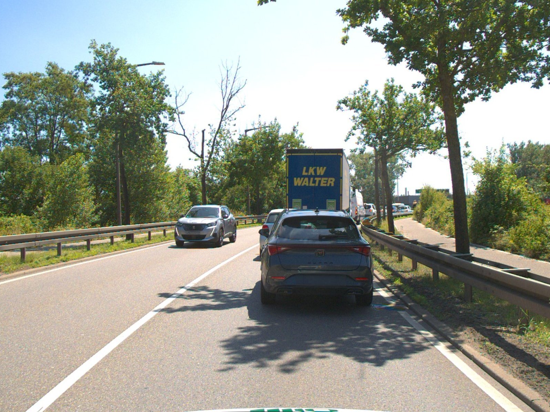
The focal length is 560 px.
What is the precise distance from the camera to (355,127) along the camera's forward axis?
21.2 m

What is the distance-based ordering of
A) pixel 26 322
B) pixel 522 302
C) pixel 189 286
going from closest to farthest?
pixel 522 302
pixel 26 322
pixel 189 286

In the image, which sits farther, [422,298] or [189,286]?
[189,286]

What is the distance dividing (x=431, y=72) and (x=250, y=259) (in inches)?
293

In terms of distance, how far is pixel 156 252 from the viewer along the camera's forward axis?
18.5 m

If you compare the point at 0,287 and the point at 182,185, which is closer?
the point at 0,287

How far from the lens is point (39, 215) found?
35737 millimetres

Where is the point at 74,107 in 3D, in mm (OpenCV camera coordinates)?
(-16547, -7758, 45459)

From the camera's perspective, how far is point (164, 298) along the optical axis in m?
9.10

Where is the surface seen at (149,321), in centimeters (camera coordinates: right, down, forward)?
(-164, 144, 724)

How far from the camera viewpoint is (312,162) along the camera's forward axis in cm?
2525

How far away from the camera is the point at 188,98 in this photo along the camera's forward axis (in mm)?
31681

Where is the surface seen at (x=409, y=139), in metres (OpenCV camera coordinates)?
(4.93, -2.32, 20.38)

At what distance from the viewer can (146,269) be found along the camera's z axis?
43.3 ft

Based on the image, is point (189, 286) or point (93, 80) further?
point (93, 80)

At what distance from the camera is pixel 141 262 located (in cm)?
1495

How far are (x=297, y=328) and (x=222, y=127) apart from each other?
28.8 metres

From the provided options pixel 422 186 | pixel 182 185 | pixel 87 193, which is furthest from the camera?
pixel 182 185

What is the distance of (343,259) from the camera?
7756 mm

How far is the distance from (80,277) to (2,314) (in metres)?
3.99

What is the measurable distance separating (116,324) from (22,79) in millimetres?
45247

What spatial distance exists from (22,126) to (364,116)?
34.9 m

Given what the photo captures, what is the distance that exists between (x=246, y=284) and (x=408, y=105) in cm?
1141
